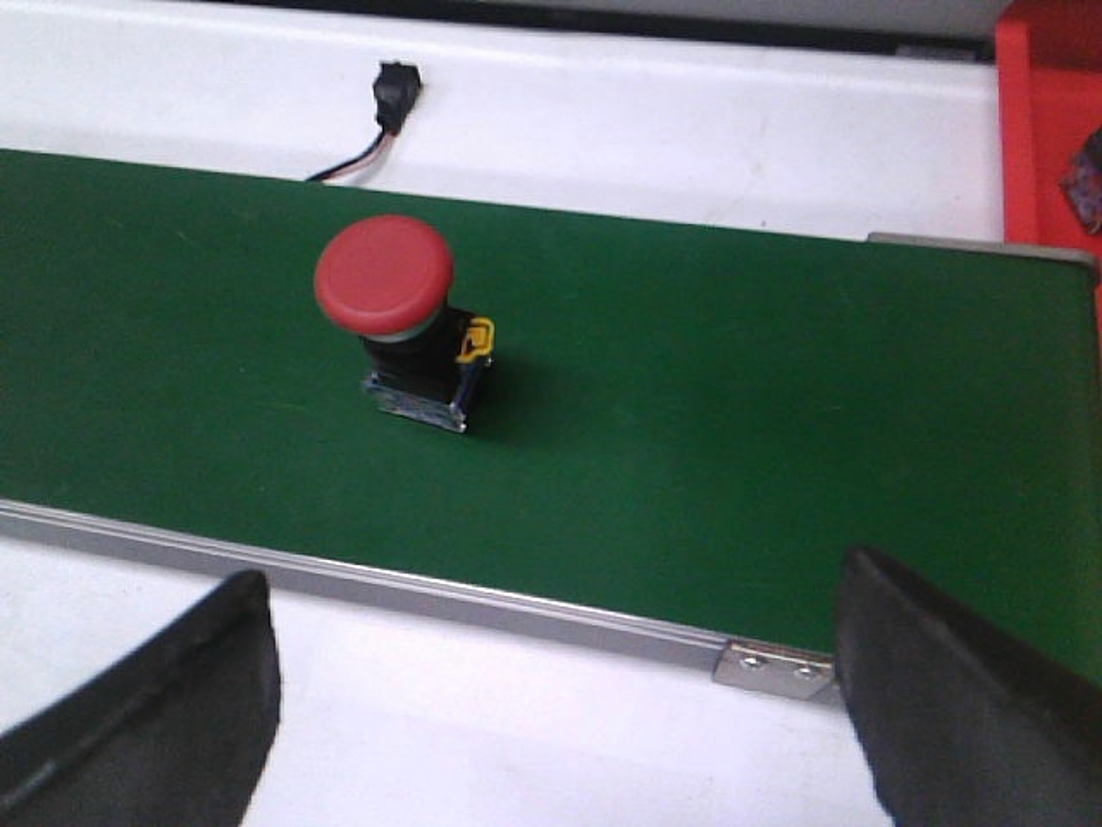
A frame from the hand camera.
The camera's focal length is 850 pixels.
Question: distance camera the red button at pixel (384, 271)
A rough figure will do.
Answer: Approx. 22 cm

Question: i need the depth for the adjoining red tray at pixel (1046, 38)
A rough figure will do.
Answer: Approx. 40 cm

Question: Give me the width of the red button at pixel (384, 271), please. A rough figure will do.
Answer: Approx. 3 cm

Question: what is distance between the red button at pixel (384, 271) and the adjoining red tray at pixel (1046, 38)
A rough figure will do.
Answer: Approx. 36 cm

